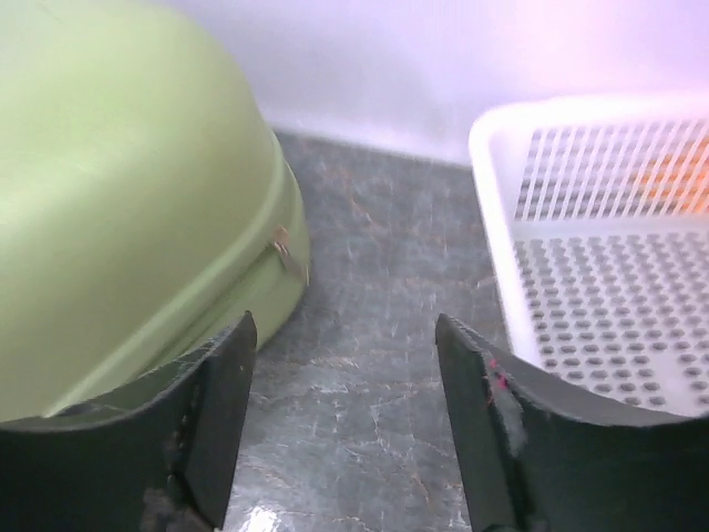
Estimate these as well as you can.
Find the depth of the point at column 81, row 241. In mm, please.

approx. 178 millimeters

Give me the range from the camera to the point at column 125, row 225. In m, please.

approx. 0.190 meters

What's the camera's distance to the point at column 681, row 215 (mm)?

approx. 358 millimeters

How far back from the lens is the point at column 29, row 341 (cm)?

approx. 18.2 centimeters

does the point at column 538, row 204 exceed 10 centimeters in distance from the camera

yes

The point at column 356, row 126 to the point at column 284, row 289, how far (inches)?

approx. 9.1 inches

